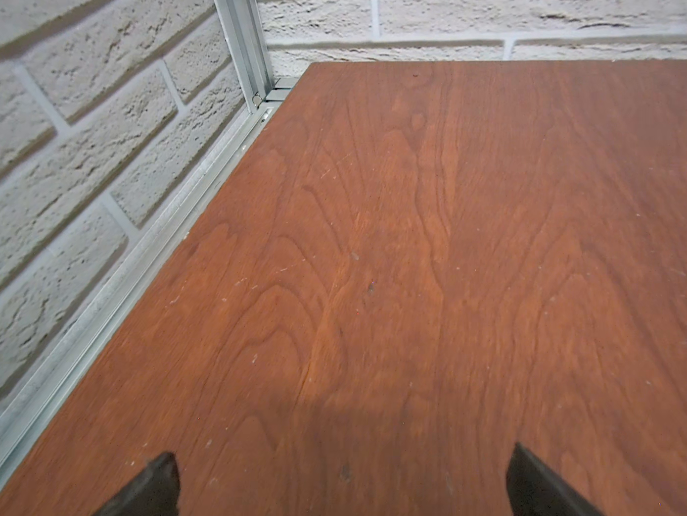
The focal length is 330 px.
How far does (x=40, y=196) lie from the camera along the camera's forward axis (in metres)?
0.220

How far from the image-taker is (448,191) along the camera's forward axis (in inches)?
9.35

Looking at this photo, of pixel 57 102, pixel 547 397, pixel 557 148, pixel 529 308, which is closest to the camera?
pixel 547 397

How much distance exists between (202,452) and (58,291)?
174 mm

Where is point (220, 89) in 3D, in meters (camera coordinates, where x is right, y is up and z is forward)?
(-0.132, 0.169, 0.367)

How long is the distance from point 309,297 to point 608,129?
257 millimetres

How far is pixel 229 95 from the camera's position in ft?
1.248

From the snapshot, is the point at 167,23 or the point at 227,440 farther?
the point at 167,23

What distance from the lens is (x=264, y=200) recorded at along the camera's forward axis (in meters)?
0.259

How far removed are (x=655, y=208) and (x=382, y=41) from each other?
0.301 m

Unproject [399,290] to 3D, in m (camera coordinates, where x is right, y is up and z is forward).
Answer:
(0.033, -0.018, 0.192)

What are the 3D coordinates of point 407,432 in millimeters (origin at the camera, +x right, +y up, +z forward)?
(29, -72, 145)

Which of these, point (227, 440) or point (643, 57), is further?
point (643, 57)

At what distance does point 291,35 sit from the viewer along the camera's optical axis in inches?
15.78

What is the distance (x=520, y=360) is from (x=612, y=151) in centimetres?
17.9

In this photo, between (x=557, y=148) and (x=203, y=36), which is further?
(x=203, y=36)

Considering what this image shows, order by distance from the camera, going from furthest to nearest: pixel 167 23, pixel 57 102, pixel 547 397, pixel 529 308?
pixel 167 23 → pixel 57 102 → pixel 529 308 → pixel 547 397

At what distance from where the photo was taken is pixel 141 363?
18.6 cm

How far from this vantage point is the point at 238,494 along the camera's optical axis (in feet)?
0.455

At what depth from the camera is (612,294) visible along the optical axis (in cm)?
17.4

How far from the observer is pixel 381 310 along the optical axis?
18.5 centimetres

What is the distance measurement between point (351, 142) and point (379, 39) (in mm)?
164

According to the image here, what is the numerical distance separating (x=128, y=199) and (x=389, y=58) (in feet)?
0.996
